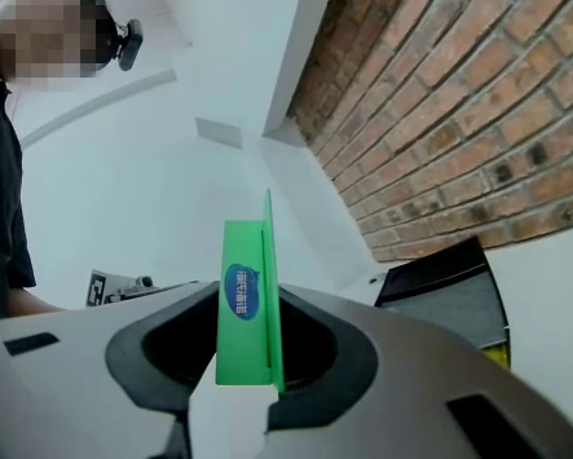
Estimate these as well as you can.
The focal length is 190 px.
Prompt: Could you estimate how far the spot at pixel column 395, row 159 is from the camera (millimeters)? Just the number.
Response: 482

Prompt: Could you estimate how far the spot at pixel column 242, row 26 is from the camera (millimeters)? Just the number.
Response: 408

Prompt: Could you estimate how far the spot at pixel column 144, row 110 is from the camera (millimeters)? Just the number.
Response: 762

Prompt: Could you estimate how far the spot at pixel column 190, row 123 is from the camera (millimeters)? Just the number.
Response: 825

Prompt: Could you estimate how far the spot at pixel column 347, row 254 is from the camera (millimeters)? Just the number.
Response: 744

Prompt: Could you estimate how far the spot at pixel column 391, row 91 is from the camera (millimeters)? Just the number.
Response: 378

